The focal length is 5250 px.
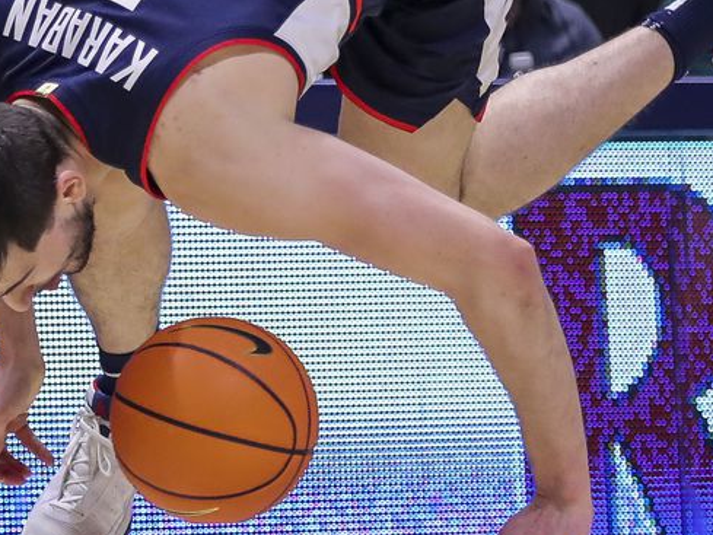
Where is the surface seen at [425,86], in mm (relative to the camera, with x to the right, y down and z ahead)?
(139, -367, 10661)

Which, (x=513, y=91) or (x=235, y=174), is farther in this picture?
(x=513, y=91)

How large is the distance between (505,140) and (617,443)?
1.58m

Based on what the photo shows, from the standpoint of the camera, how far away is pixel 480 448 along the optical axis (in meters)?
12.0

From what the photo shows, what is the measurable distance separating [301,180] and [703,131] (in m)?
4.27

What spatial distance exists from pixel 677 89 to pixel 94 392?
2009mm

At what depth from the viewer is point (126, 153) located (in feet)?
27.9

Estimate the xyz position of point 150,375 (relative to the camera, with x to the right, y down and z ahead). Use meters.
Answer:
(-0.36, 0.19, 9.30)

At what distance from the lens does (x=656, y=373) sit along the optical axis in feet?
40.1

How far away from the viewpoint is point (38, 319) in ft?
38.5

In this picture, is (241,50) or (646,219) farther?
(646,219)

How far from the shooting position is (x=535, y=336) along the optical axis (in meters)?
8.51

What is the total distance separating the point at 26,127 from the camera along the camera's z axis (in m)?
8.53

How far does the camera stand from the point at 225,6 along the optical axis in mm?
8673

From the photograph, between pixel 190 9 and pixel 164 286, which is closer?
pixel 190 9

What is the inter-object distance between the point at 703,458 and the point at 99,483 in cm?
222

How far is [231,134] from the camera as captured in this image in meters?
8.28

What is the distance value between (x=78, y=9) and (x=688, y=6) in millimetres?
2632

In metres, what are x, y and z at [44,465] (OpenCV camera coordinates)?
(-0.68, 0.44, 11.54)

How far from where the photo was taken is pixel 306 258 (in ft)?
39.1

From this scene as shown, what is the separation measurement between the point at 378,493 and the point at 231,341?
256 cm
